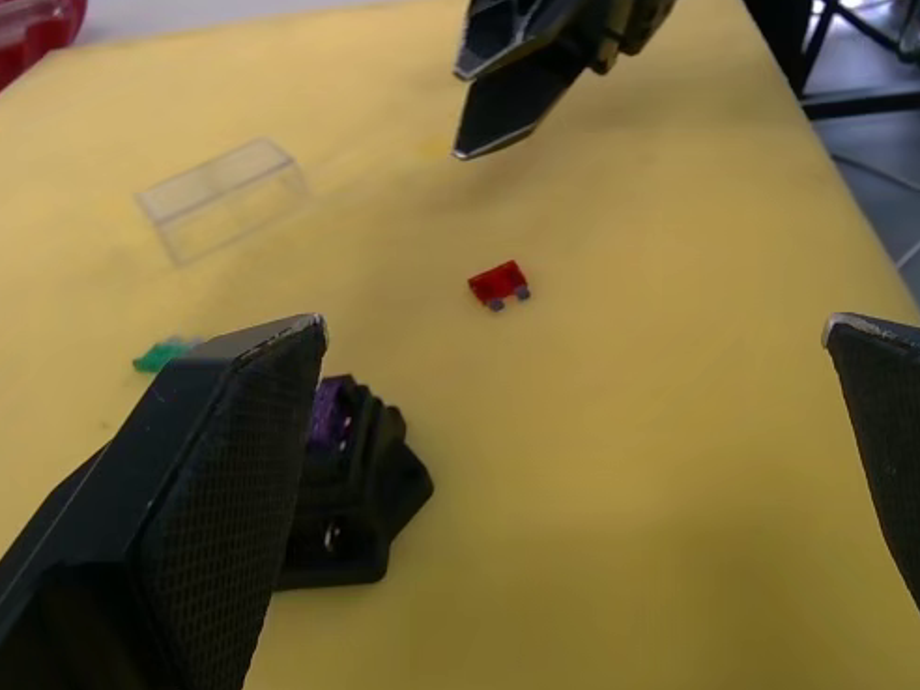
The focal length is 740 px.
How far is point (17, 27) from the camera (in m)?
0.623
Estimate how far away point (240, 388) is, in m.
0.073
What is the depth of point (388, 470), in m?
0.191
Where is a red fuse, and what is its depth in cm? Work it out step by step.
Position in the image: (503, 281)
Endpoints: (478, 296), (524, 277)
Size in the image = sqrt((524 - 478)**2 + (296 - 277)**2) = 50 px
Actual size ~ 1.8 cm
Depth = focal length * actual size / size in the image = 740 * 1.8 / 50 = 26.6 cm
